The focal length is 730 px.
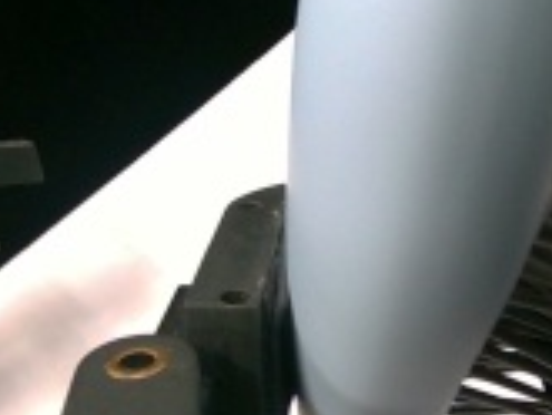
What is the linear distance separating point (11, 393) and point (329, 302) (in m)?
0.42

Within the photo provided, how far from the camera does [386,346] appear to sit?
0.07 metres

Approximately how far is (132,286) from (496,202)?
434 millimetres

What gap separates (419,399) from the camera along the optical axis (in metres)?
0.07

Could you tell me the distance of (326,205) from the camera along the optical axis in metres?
0.06

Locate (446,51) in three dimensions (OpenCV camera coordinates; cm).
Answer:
(1.2, -1.1, 5.0)

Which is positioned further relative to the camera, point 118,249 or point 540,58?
point 118,249

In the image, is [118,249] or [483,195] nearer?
[483,195]

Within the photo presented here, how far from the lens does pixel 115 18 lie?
120.3cm

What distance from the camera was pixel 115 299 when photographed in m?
0.47

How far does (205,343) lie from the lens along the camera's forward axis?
0.256 ft

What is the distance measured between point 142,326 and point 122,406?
371mm

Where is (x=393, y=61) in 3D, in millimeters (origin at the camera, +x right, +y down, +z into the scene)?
(9, -10, 52)

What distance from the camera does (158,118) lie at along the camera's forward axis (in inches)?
50.44

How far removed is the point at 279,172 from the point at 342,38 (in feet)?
1.44

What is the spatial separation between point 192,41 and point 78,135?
0.26 metres

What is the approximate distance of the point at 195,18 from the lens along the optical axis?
128.9 cm

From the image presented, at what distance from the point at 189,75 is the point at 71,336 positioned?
89.6 cm

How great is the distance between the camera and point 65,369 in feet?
1.43

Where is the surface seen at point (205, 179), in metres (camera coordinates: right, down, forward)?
(-0.049, -0.021, 0.541)
